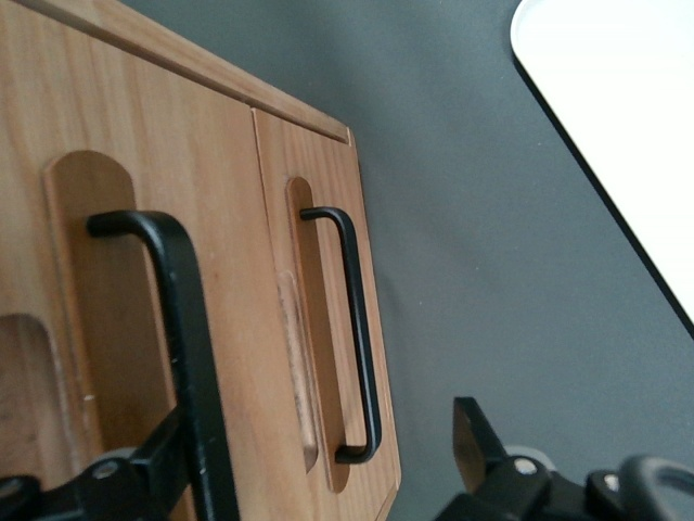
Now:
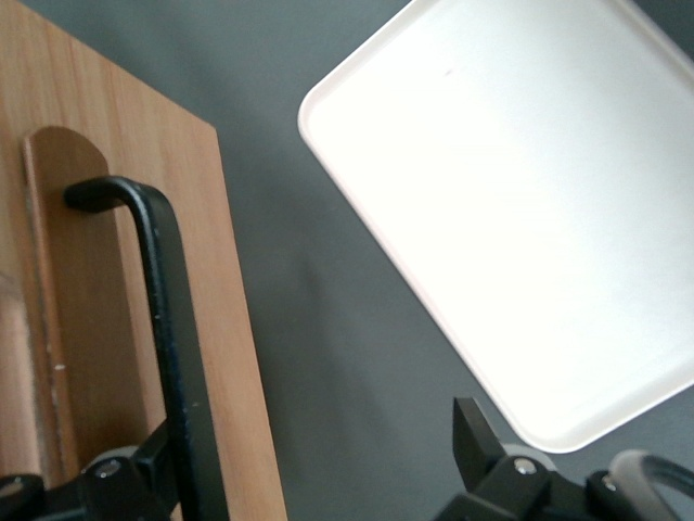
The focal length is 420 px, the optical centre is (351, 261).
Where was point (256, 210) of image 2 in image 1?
[445, 136]
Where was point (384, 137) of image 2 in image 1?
[631, 50]
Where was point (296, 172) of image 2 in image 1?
[502, 92]
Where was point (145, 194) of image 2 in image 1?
moved
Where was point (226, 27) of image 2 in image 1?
out of view
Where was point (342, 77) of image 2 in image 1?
out of view
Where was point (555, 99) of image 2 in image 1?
out of view
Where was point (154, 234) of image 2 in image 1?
moved
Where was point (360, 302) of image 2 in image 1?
[567, 251]
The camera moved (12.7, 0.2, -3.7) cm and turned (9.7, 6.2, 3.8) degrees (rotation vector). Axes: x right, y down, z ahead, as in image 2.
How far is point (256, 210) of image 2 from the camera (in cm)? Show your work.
Same point in image 1: (445, 136)
Lens distortion: small
Corrected for the turn = (445, 136) rotated by (-9.7, -6.2, -3.8) degrees = (390, 208)
Shift in x = 390 − 256 = 134 px
Pixels from centre = 390 − 351 = 39 px
Depth = (focal length × move right − pixels from centre × move ahead) / shift = (420 × 12.7 − 39 × (-3.7)) / 134 = (5334 − (-144.3)) / 134 = 5478.3 / 134 = 40.9 cm
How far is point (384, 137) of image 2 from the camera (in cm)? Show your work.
Same point in image 1: (631, 50)
Lens distortion: small
Corrected for the turn = (631, 50) rotated by (-9.7, -6.2, -3.8) degrees = (544, 128)
Shift in x = 544 − 384 = 160 px
Pixels from centre = 544 − 351 = 193 px
Depth = (focal length × move right − pixels from centre × move ahead) / shift = (420 × 12.7 − 193 × (-3.7)) / 160 = (5334 − (-714.1)) / 160 = 6048.1 / 160 = 37.8 cm
